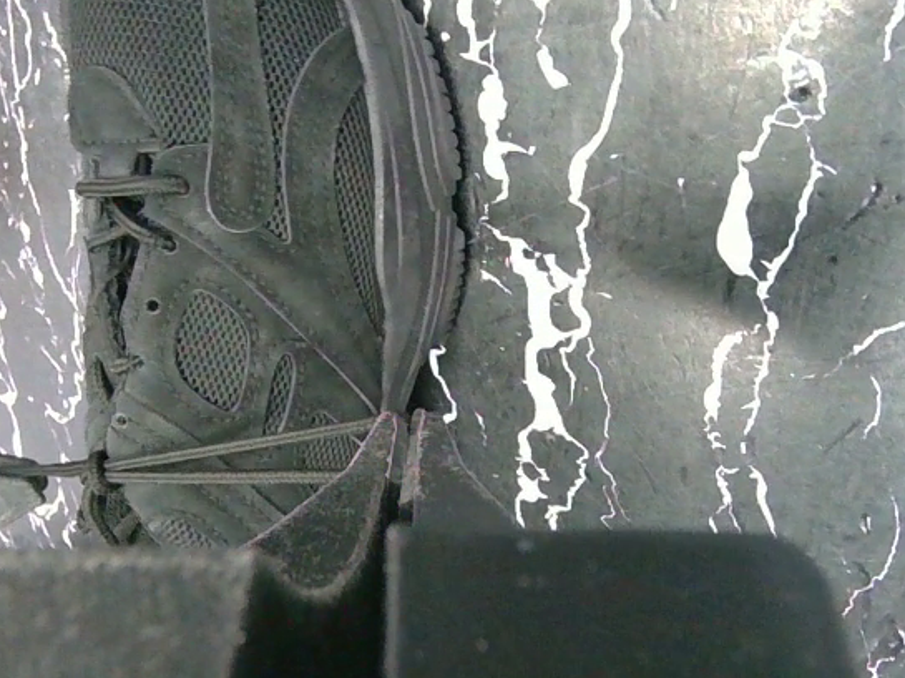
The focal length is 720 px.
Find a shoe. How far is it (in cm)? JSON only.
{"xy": [263, 135], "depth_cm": 17.5}
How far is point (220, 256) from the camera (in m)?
0.178
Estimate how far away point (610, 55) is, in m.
0.183
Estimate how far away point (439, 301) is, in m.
0.218
